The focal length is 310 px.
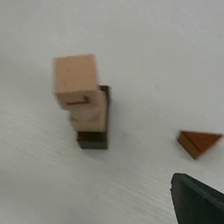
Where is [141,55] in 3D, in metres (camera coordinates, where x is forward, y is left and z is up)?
(0.337, -0.030, 0.059)

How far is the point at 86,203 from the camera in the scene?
291 mm

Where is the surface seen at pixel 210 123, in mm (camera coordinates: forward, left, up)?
(313, -96, -12)

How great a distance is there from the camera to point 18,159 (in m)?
0.301

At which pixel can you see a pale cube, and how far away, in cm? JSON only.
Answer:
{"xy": [77, 79], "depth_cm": 21.2}

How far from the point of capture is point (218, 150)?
306mm

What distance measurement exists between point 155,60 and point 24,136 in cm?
15.8

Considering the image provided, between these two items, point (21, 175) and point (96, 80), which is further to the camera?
point (21, 175)

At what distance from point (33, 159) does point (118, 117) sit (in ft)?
0.317

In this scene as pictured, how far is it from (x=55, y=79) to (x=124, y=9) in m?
0.178

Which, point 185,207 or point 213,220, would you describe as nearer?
point 213,220

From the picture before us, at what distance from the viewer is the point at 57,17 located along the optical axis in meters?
0.360

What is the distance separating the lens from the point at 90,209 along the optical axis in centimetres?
28.9

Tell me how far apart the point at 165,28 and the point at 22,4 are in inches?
6.67

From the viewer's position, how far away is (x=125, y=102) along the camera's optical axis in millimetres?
326

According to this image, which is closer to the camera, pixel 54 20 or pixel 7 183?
pixel 7 183

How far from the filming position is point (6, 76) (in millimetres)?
335

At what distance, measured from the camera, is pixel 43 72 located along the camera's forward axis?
1.097 ft
